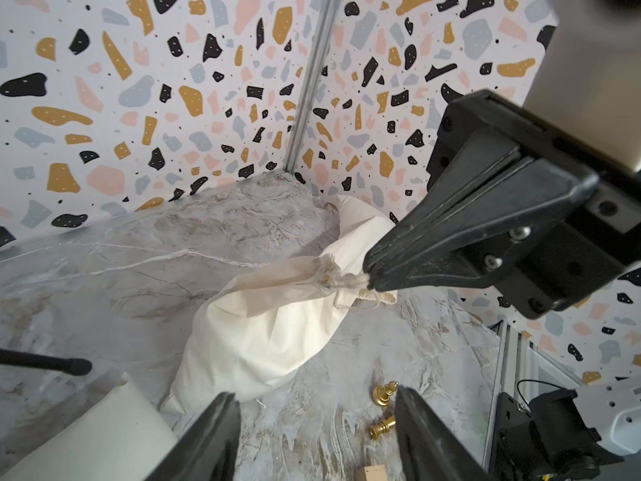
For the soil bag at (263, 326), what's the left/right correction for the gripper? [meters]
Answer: 0.053 meters left
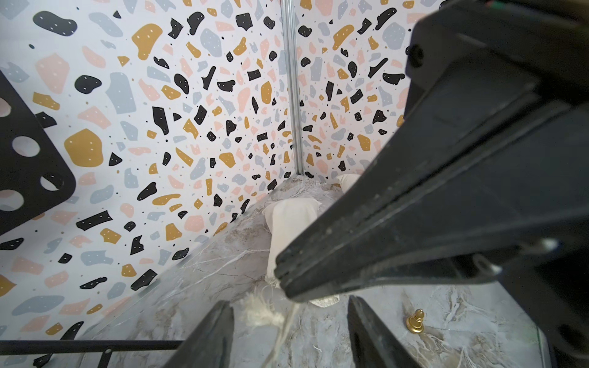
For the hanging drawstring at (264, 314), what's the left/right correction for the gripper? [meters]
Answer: 0.056 meters left
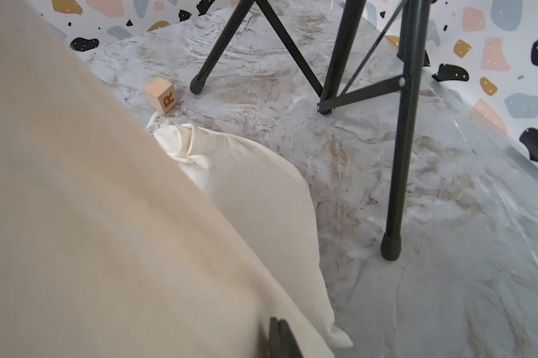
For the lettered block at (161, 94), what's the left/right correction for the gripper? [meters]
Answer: 0.133 meters left
